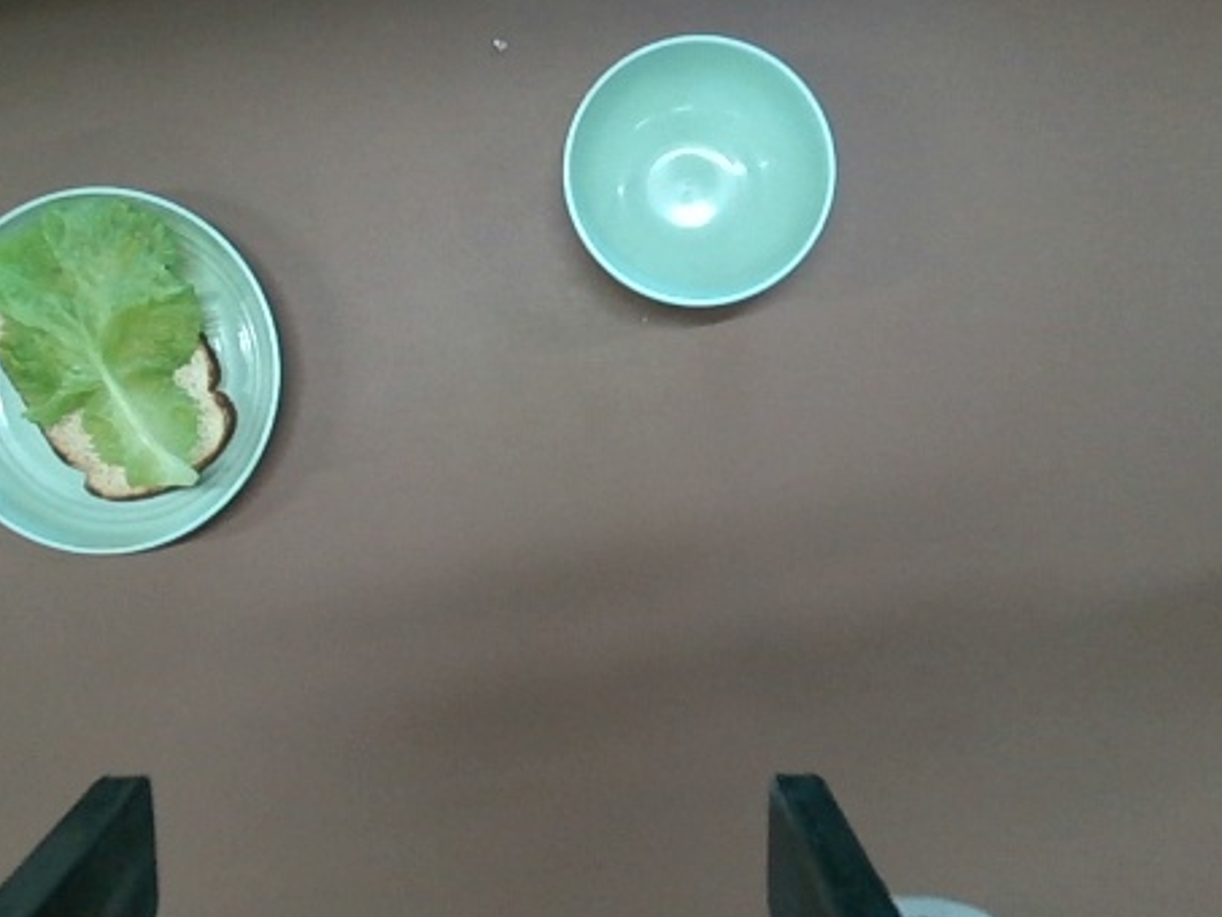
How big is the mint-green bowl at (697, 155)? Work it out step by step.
True size ≈ 13.5 cm
Opposite edges: (700, 36), (700, 306)
Apparent size = 306 − 36 = 270 px
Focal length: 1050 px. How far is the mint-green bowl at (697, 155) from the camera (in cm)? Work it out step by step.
Distance from the camera = focal length × true size ÷ apparent size = 1050 × 13.5 ÷ 270 = 52.5 cm
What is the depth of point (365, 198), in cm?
58.1
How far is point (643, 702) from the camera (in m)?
0.577
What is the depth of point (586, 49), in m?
0.574
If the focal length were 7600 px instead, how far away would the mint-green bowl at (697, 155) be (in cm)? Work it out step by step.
Distance from the camera = focal length × true size ÷ apparent size = 7600 × 13.5 ÷ 270 = 380.0 cm
